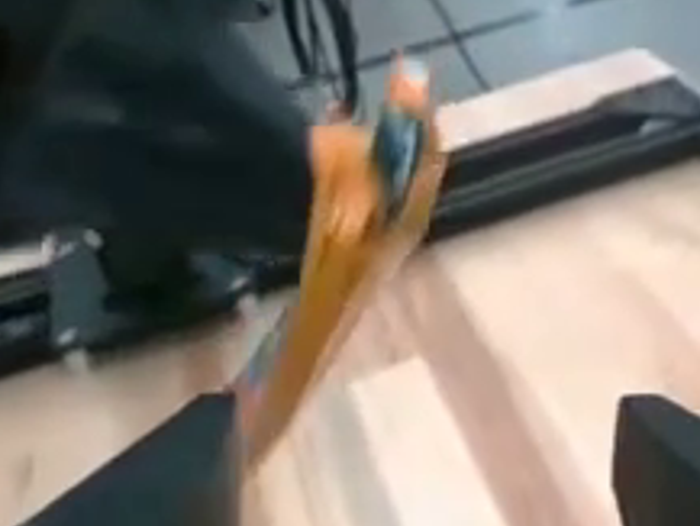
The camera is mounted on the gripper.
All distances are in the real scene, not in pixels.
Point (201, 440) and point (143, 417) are 19 inches apart.
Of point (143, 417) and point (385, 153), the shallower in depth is point (385, 153).
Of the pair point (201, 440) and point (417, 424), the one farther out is point (417, 424).
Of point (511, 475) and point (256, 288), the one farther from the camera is point (256, 288).
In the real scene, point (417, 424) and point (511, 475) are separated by 2 inches, point to point.
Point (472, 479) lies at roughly 19 inches from the camera.
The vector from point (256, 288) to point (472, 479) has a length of 8 inches.
